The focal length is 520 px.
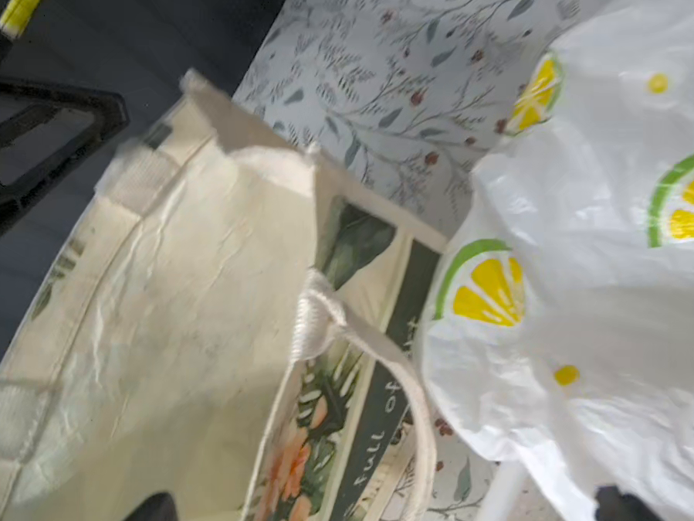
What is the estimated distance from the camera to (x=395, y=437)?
0.36 metres

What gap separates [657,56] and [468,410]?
23.2 cm

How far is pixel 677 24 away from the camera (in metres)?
0.28

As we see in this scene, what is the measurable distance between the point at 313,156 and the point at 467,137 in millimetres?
295

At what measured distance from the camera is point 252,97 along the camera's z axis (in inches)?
26.85

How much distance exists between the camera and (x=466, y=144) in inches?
19.24

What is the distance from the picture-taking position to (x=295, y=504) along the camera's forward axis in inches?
11.26

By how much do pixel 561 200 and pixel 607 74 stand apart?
8.3cm

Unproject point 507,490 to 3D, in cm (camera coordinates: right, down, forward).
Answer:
(8.9, 11.7, 28.5)

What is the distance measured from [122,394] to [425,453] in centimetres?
19.8

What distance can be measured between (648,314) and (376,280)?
154 mm

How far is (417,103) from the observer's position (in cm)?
53.5

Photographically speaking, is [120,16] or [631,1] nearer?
[631,1]

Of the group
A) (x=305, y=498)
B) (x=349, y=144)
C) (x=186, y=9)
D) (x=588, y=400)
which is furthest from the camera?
(x=186, y=9)

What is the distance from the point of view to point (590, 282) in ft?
1.00

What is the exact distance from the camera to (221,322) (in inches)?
14.82

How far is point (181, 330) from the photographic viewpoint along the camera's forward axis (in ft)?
1.21

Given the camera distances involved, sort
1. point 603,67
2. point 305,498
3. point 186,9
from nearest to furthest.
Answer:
point 305,498 < point 603,67 < point 186,9

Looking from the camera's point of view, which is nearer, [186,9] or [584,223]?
[584,223]

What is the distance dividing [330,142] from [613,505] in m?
0.53

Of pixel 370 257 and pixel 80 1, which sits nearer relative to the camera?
pixel 370 257

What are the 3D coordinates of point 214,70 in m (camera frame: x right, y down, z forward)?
(-0.183, -0.253, 0.741)

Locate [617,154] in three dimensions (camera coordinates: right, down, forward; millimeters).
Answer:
(169, -63, 307)
